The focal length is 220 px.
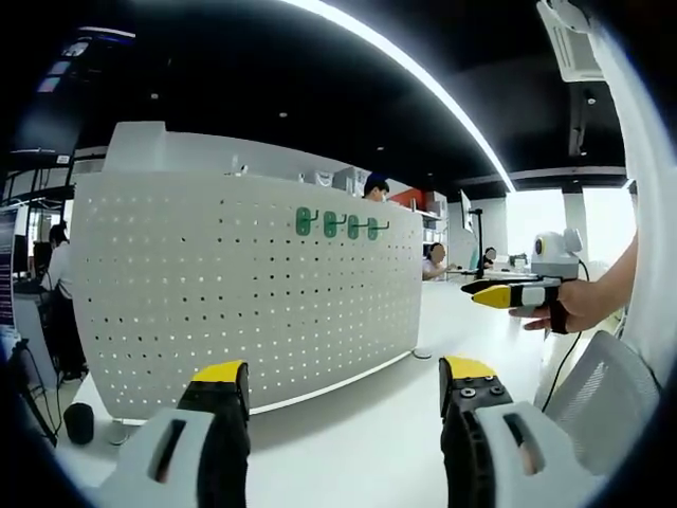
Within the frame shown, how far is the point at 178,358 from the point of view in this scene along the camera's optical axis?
0.223 metres

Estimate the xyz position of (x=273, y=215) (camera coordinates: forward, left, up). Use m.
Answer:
(0.312, 0.099, 0.063)

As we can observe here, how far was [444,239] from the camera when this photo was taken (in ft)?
14.889

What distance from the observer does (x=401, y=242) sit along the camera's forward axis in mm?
500

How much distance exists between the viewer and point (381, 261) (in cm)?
45.8

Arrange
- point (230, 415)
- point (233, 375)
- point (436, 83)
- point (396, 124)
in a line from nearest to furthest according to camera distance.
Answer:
point (230, 415)
point (233, 375)
point (436, 83)
point (396, 124)

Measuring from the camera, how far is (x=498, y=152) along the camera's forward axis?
2959 mm

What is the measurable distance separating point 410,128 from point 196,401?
3408 millimetres

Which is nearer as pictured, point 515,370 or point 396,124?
point 515,370

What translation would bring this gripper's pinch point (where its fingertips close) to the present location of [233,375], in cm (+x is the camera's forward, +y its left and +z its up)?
(-3.6, 5.0, -0.6)

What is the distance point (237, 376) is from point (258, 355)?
0.242 metres

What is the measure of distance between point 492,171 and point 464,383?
5203mm

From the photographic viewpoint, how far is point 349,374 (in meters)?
0.415

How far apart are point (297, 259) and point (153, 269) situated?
0.704ft

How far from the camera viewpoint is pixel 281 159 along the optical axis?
287.3 cm

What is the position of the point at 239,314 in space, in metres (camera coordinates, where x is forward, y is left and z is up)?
(0.288, 0.145, -0.080)

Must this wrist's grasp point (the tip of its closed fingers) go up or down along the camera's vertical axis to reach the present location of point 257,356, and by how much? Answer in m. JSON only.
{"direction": "down", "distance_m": 0.097}

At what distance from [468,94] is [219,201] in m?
3.026

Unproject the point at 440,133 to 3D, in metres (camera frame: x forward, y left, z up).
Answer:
(2.768, -1.499, 1.884)

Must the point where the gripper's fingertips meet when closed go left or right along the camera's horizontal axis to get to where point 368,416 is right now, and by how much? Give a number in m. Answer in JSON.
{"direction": "right", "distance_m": 0.047}

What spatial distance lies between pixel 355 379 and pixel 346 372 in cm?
3.7

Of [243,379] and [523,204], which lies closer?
[243,379]

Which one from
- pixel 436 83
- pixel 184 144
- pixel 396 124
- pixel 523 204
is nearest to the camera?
pixel 436 83

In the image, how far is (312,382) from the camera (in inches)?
14.18

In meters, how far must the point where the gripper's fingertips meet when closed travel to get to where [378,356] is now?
0.391

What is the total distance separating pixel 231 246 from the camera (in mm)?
276

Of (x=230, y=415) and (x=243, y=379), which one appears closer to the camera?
(x=230, y=415)
